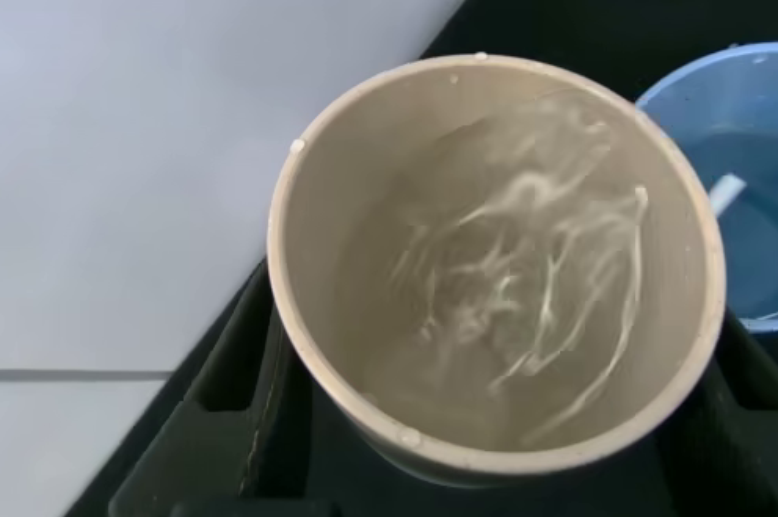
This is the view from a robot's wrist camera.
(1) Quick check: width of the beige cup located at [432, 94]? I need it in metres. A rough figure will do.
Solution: 0.07 metres
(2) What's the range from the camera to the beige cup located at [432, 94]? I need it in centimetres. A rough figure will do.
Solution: 10 centimetres
